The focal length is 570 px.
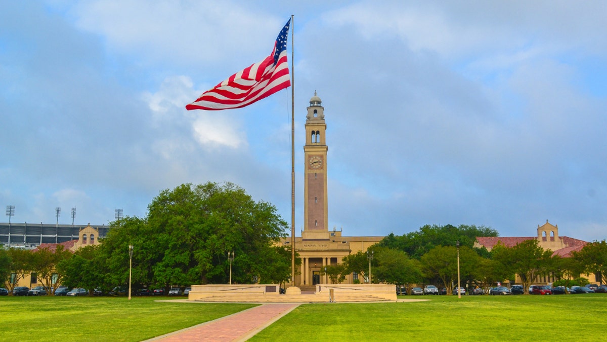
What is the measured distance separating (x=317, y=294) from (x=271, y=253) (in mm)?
18815

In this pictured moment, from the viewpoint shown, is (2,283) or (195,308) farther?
(2,283)

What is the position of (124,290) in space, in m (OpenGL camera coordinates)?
(-20.94, -13.92, -66.50)

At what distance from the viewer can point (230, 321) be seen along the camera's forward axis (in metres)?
23.3

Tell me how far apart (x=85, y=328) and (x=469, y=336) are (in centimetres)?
1329

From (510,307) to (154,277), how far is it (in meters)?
37.7

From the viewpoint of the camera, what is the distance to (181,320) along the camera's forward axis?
23.9m

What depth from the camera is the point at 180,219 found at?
58938mm

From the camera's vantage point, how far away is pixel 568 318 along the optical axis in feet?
79.3

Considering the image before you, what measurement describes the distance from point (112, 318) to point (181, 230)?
110ft

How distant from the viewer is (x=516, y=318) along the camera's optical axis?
24.4 m

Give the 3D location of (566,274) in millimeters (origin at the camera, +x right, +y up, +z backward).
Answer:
(32427, -12734, -70062)

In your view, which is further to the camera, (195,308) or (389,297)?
(389,297)

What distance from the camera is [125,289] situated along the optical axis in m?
66.2

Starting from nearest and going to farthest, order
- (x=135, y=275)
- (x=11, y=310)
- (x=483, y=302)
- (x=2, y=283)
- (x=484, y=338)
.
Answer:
(x=484, y=338) → (x=11, y=310) → (x=483, y=302) → (x=135, y=275) → (x=2, y=283)

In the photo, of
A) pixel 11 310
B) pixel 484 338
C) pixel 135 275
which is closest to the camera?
pixel 484 338

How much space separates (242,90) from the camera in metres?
33.1

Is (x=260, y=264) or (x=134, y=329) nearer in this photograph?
(x=134, y=329)

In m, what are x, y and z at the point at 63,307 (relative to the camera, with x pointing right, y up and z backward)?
(-14.84, -8.46, -35.19)

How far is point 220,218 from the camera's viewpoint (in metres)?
60.3

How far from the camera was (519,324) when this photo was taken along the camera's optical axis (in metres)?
21.9

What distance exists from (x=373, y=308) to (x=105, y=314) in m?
14.6

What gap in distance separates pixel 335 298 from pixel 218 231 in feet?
66.1
